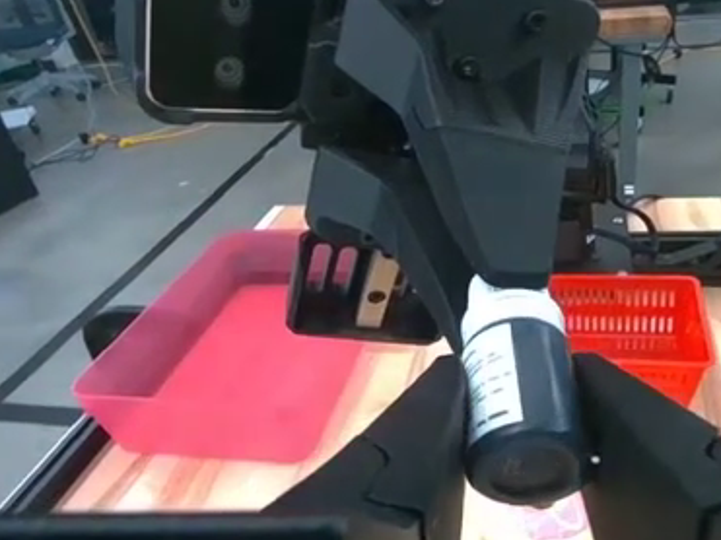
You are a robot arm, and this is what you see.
Query: Taking 4 centimetres as the threshold, is the bottle @ (517,371) beyond it from the camera? (Y/N)
Result: Y.
Query: how far is it the bottle @ (517,371) to pixel (100,150)
Answer in centimetres. No need to be exact. Write numbers in words.
Result: Four hundred eighty-nine centimetres.
Query: Report the depth value at pixel (677,480). Answer in centimetres. No need to be exact. Write numbers in words.
Result: Six centimetres.
